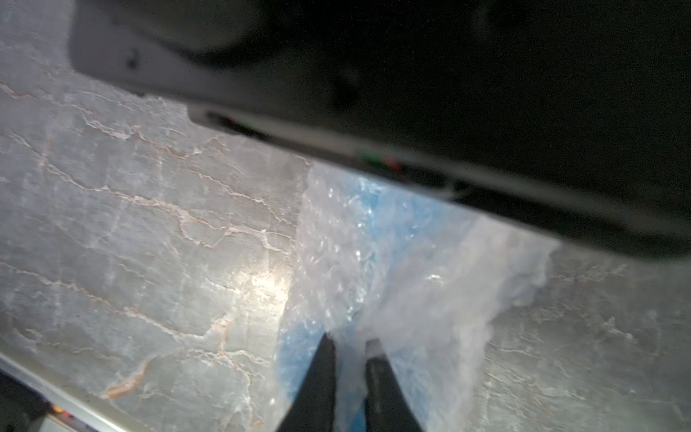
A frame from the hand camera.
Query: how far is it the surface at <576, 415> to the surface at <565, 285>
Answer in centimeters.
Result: It comes to 7.6 cm.
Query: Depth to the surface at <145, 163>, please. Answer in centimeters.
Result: Its depth is about 16.6 cm.
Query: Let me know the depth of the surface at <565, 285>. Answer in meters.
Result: Close to 0.153 m.
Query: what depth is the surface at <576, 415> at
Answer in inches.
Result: Estimated at 6.0 in.
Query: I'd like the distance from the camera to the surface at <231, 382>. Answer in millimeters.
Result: I'd say 161 mm.
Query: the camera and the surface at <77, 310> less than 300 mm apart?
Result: yes
